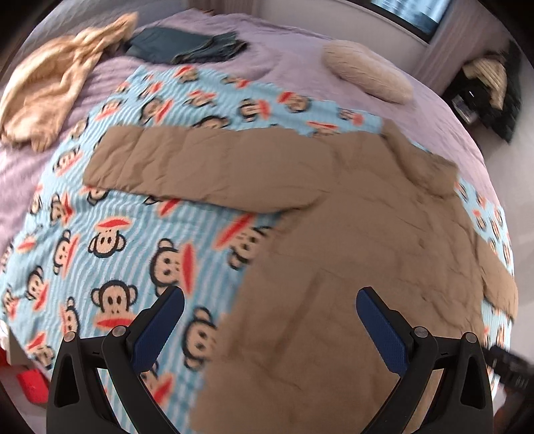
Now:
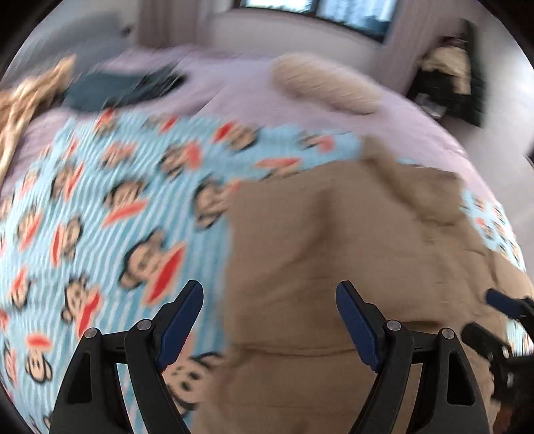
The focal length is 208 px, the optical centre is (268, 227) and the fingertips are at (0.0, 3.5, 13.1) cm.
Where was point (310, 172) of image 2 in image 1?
[343, 134]
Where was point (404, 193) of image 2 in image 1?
[405, 162]
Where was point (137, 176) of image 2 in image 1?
[221, 115]
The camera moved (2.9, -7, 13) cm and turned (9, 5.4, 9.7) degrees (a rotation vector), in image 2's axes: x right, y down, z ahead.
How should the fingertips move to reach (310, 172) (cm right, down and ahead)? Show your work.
In image 1: (343, 134)
Lens distortion: too large to triangulate
Estimated depth ≈ 25.4 cm
Right of the camera ≈ 5.3 cm
Down from the camera ≈ -7.1 cm
From the fingertips = (right, down, depth) - fingertips = (5.3, -7.1, 25.4) - (0.0, 3.5, 13.1) = (5.3, -10.6, 12.3) cm
Would closing now pinch that exact spot? no
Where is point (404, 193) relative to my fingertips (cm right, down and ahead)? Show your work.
In image 1: (405, 162)
Lens distortion: too large to triangulate
Estimated depth ≈ 25.3 cm
Right of the camera ≈ 19.8 cm
Down from the camera ≈ -5.1 cm
From the fingertips = (right, down, depth) - fingertips = (19.8, -5.1, 25.3) - (0.0, 3.5, 13.1) = (19.8, -8.6, 12.2) cm
Would closing now pinch that exact spot? no
